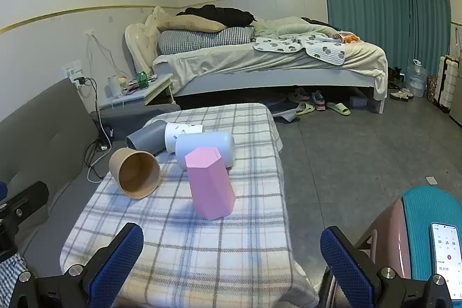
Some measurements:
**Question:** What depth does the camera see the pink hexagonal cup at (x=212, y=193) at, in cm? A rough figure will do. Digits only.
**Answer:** 29

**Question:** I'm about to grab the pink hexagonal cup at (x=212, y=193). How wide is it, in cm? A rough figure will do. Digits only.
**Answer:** 6

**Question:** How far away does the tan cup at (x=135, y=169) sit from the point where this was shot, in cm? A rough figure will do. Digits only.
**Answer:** 43

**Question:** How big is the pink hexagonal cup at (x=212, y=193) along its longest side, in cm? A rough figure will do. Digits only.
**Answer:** 11

